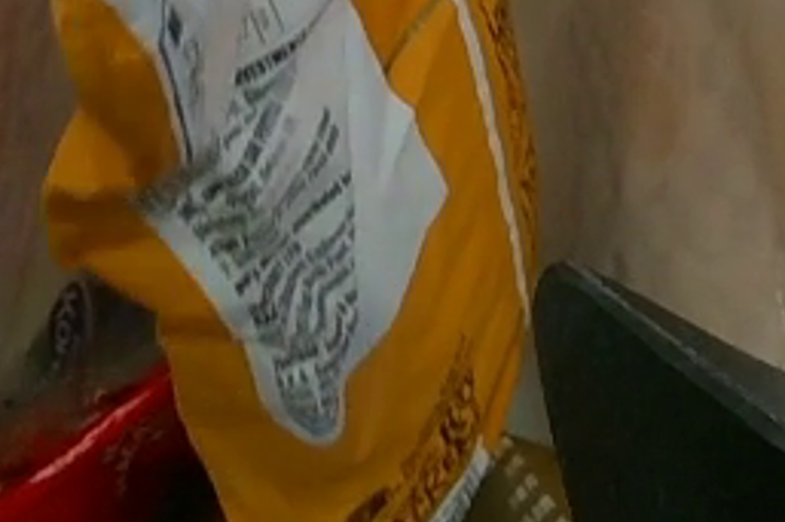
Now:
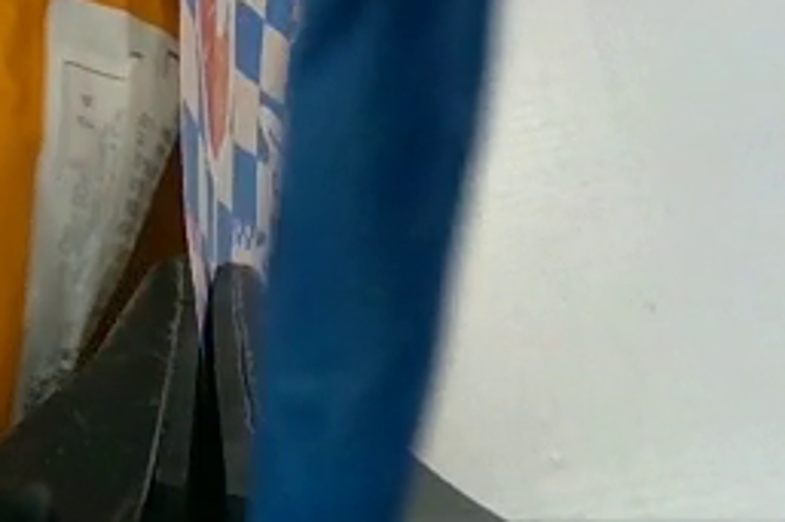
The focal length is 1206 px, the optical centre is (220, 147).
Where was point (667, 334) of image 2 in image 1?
hidden
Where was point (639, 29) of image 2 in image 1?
out of view
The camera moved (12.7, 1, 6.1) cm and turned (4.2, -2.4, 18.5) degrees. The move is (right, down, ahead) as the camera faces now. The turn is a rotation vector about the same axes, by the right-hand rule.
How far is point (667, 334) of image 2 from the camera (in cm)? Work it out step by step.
Same point in image 1: hidden, so can't triangulate
Depth by eye ≈ 38.5 cm
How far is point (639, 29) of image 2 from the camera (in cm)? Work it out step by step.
Same point in image 1: out of view, so can't triangulate
Depth by eye ≈ 40.0 cm
